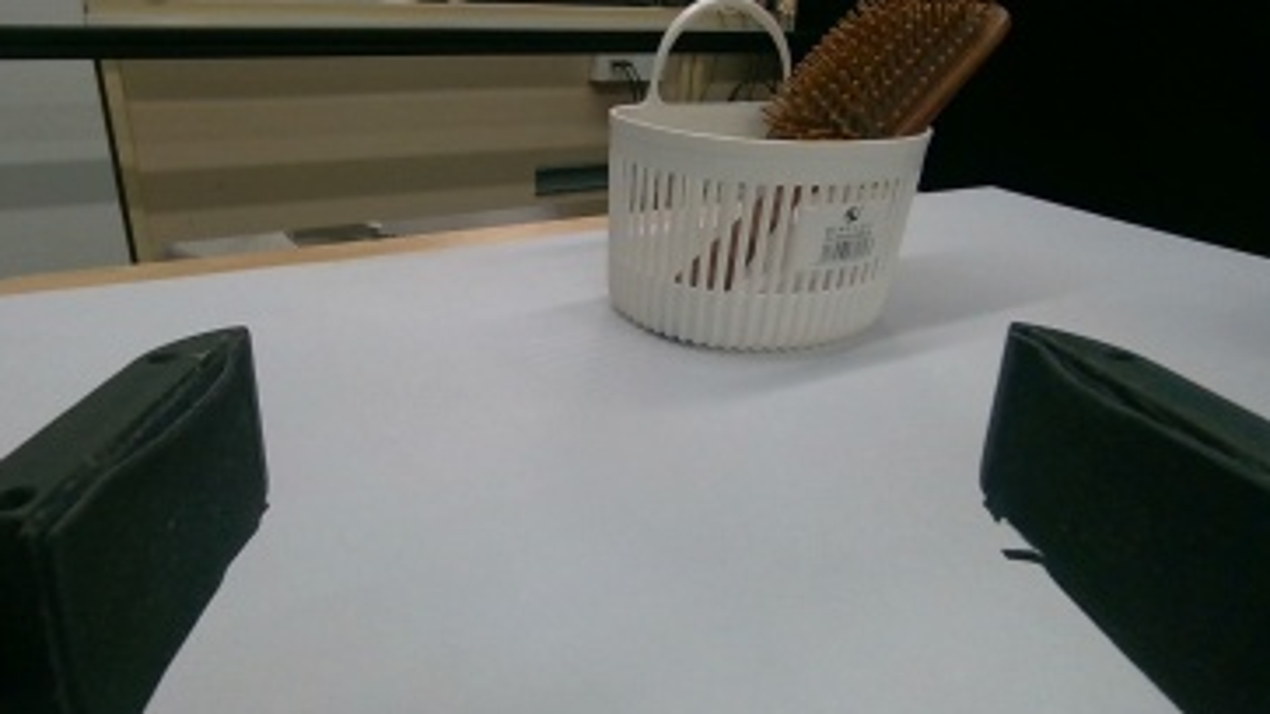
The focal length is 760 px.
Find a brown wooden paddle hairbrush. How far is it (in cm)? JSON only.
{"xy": [900, 54], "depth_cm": 38.5}
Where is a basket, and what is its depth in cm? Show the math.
Location: (757, 222)
Opposite edges: (611, 199), (897, 254)
Size in the image = √((897 - 611)² + (254 - 199)²) = 291 px
Actual size ≈ 14.0 cm
Depth = focal length · actual size / size in the image = 760 · 14.0 / 291 = 36.6 cm
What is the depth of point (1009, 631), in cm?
20.7
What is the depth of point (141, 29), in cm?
96.7
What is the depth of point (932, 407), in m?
0.321
